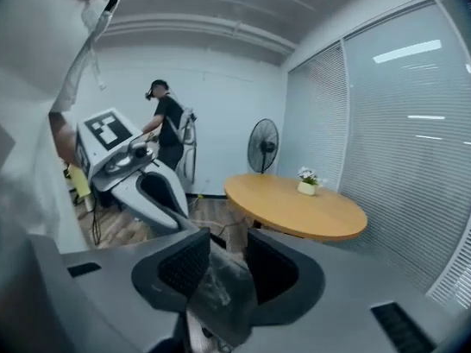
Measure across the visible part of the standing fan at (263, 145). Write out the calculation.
True size ≈ 43.2 cm
Endpoints: (247, 144), (277, 147)
Size in the image = √((277 − 247)² + (147 − 144)²) = 30 px
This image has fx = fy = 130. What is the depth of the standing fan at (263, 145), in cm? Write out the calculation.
Distance from the camera = focal length × true size ÷ size in the image = 130 × 43.2 ÷ 30 = 187.2 cm
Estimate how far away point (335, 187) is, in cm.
100.7
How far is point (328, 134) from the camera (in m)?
1.131
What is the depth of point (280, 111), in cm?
204.7
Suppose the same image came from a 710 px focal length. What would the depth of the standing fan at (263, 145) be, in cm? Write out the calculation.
Distance from the camera = focal length × true size ÷ size in the image = 710 × 43.2 ÷ 30 = 1022.4 cm
